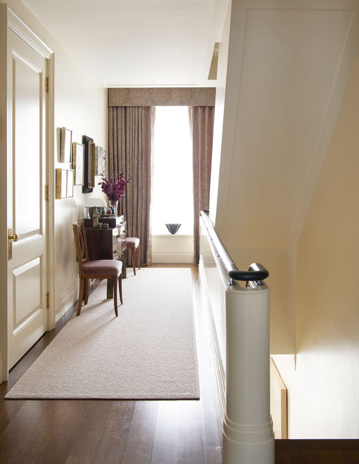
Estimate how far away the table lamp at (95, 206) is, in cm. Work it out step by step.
Endpoints: (95, 197), (95, 228)
Physical size ≈ 35.9 cm
Apparent size = 228 - 197 = 31 px
Focal length ≈ 400 px
Distance from the camera = focal length · physical size / apparent size = 400 · 35.9 / 31 = 463.2 cm
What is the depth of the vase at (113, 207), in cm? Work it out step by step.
Endpoints: (114, 201), (114, 214)
Physical size ≈ 18.5 cm
Apparent size = 214 - 201 = 13 px
Distance from the camera = focal length · physical size / apparent size = 400 · 18.5 / 13 = 569.2 cm
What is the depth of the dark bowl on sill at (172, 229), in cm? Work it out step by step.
Endpoints: (165, 225), (181, 225)
Physical size ≈ 27.7 cm
Apparent size = 181 - 165 = 16 px
Distance from the camera = focal length · physical size / apparent size = 400 · 27.7 / 16 = 692.5 cm
